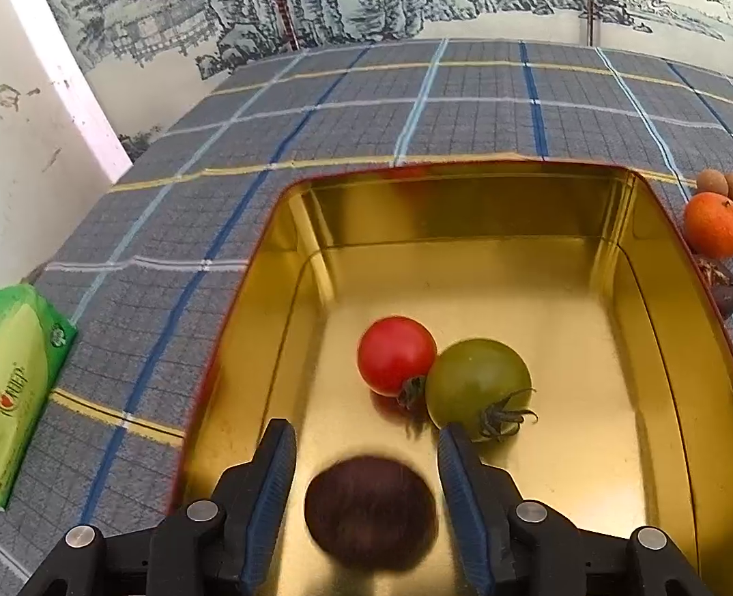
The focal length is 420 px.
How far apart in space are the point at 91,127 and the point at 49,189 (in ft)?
0.597

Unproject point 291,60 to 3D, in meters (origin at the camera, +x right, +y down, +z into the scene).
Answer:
(-0.108, -0.349, 0.537)

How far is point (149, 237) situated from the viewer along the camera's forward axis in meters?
0.292

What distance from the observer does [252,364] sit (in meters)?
0.163

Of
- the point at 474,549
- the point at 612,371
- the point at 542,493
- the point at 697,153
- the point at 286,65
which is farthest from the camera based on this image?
the point at 286,65

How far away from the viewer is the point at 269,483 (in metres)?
0.083

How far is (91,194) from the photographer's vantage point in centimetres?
84.5

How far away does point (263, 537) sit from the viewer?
0.072 m

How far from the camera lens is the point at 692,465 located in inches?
4.52

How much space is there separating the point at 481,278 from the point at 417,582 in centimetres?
14.0

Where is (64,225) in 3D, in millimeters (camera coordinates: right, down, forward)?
(-700, -179, 782)

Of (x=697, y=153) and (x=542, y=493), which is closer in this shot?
(x=542, y=493)

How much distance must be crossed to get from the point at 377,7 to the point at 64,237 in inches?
32.22

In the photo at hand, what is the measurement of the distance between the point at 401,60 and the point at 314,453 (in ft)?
1.492

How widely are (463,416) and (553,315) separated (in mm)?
80

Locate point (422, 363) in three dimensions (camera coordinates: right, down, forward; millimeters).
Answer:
(21, 24, 152)

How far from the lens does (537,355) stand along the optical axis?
16.9cm

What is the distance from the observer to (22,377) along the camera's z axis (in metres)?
0.182

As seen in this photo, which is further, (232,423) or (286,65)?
(286,65)

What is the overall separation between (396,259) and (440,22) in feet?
1.813

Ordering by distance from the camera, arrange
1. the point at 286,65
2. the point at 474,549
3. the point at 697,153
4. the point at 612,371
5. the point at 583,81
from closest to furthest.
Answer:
the point at 474,549, the point at 612,371, the point at 697,153, the point at 583,81, the point at 286,65

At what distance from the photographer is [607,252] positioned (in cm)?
19.3

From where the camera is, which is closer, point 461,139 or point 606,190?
point 606,190
